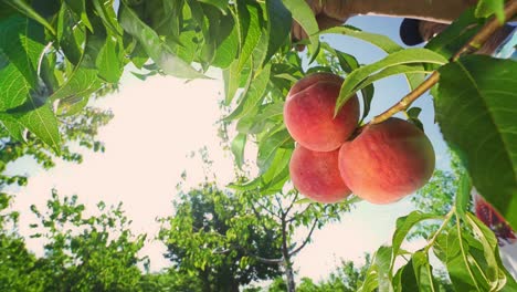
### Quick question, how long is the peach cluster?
12.9 centimetres

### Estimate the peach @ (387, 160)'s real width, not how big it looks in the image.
7.7 centimetres

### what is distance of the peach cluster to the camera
40.1 centimetres

